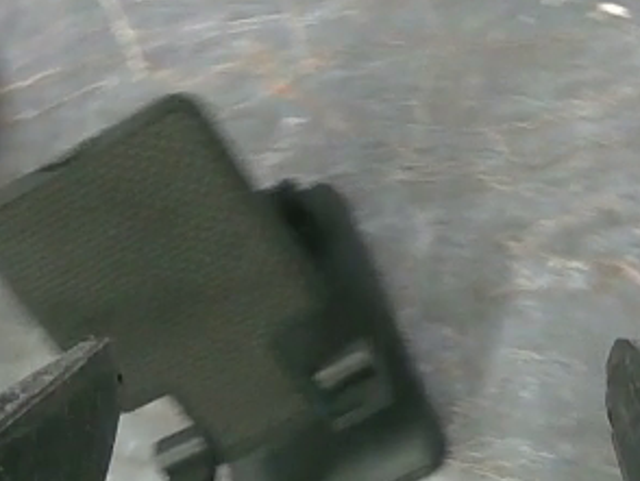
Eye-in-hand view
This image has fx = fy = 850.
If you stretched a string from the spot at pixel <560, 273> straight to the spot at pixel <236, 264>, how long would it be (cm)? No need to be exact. Roughly 11 cm in a straight line.
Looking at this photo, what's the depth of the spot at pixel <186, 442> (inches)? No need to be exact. 9 in from the camera.
